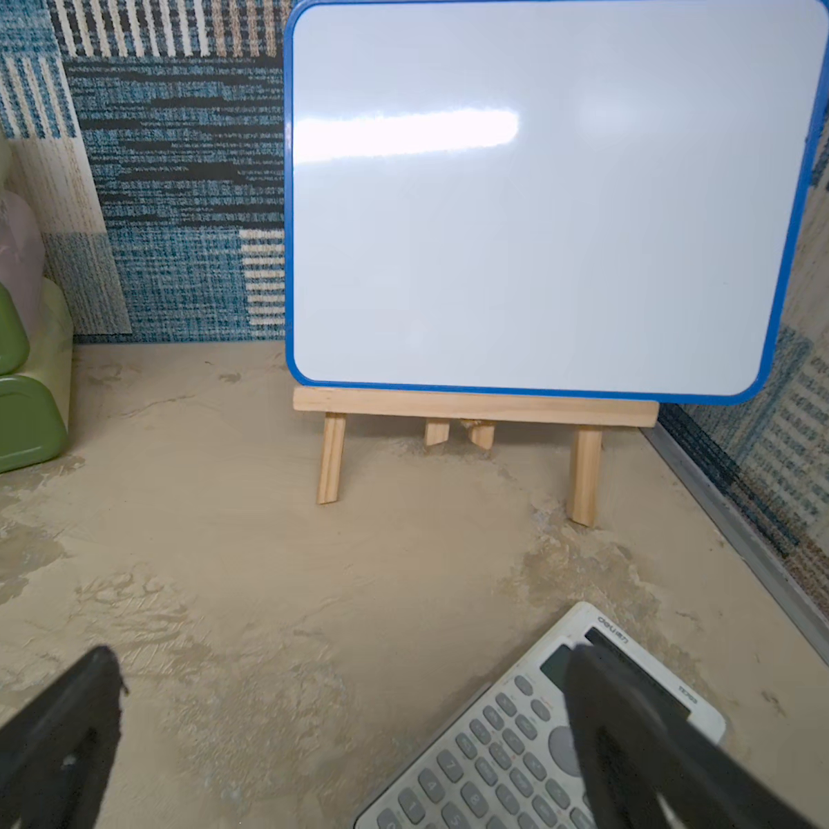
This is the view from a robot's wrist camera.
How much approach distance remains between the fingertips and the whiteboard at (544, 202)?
about 23.6 cm
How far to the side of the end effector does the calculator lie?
6.6 cm right
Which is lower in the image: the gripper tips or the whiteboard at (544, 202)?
the gripper tips
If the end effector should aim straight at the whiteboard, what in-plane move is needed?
11.5 cm right / 6.8 cm up
